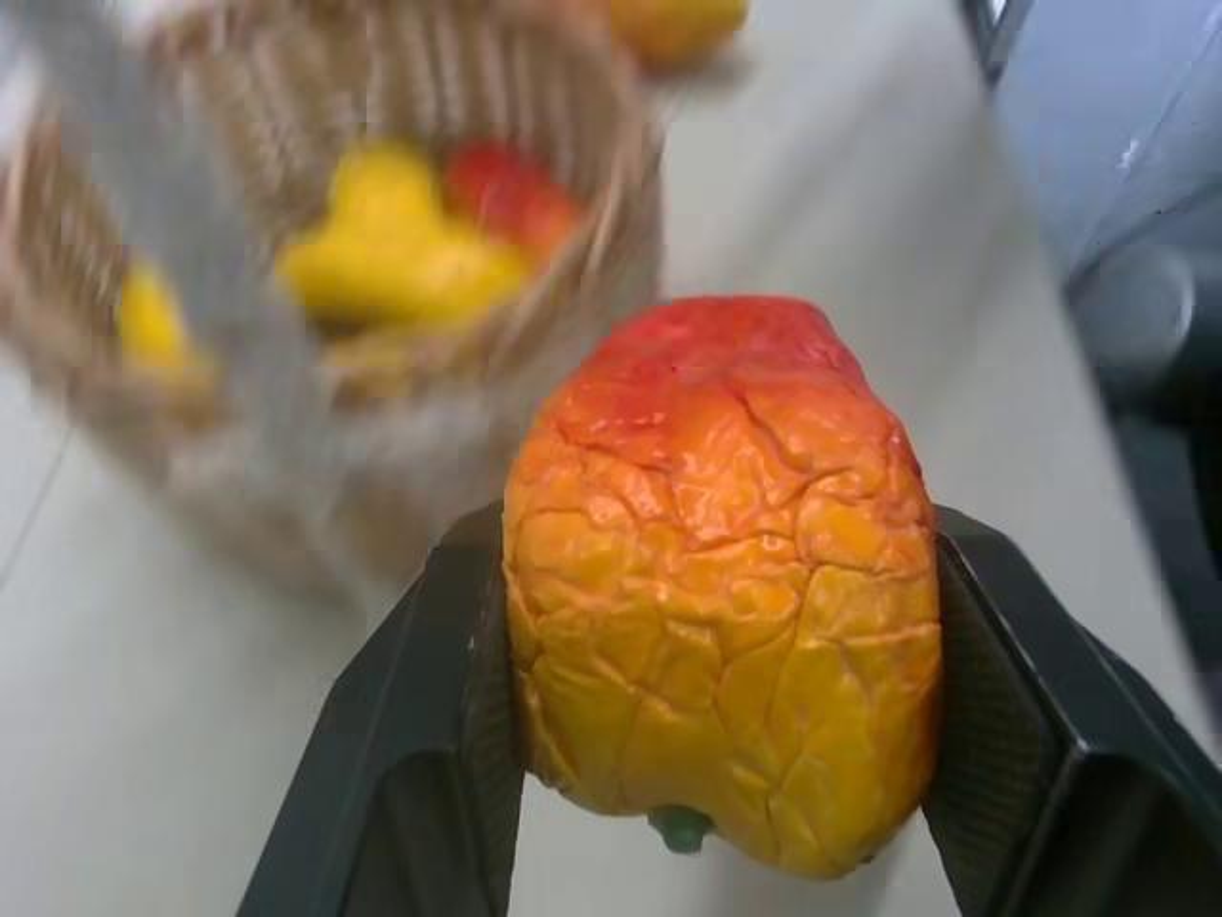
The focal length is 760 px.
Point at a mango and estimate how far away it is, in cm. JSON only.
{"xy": [726, 572], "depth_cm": 6.4}
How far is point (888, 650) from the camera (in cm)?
6.5
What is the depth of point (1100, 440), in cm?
24.4
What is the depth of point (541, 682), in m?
0.07
